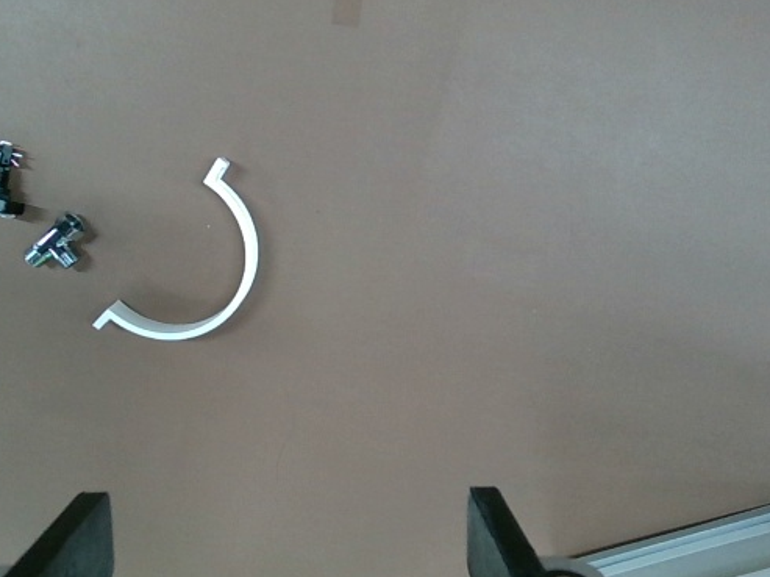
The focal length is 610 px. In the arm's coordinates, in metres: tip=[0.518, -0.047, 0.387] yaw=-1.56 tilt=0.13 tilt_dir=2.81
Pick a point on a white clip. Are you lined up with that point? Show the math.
White clip: at (250, 260)
Spot straight below the gripper: (338, 252)
Gap right in the image: about -0.078 m
Gap up in the image: about -0.003 m
Image right, in the arm's axes = (cos(yaw), sin(yaw)) = (cos(-1.56), sin(-1.56)) = (0.011, -1.000)
Image up, in the arm's axes = (-sin(yaw), cos(yaw)) = (1.000, 0.011)
Move = gap right * image right + gap up * image up = -0.078 * (0.011, -1.000) + (-0.003) * (1.000, 0.011) = (-0.004, 0.078) m
New position = tip + move = (0.518, -0.047) + (-0.004, 0.078) = (0.514, 0.031) m
Distance to move = sqrt((-0.004)^2 + 0.078^2) = 0.078 m
Lined up (within 0.02 m)? 0.078 >= 0.02, so no
